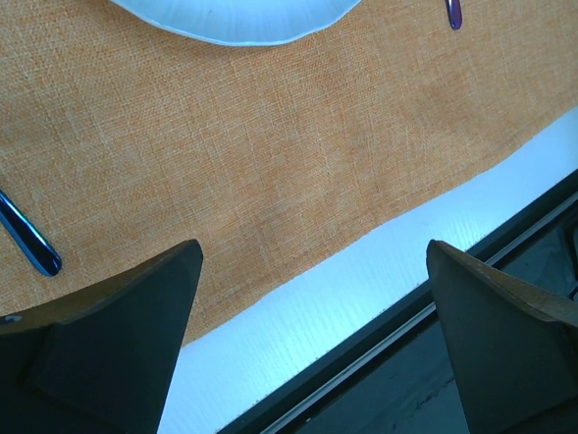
tcp to the blue handle at column 40, row 252 along the approach axis, how far
Answer:
22 mm
How far past the fingertips, in the pointing direction, is the plate at column 234, row 4?
Answer:
114 mm
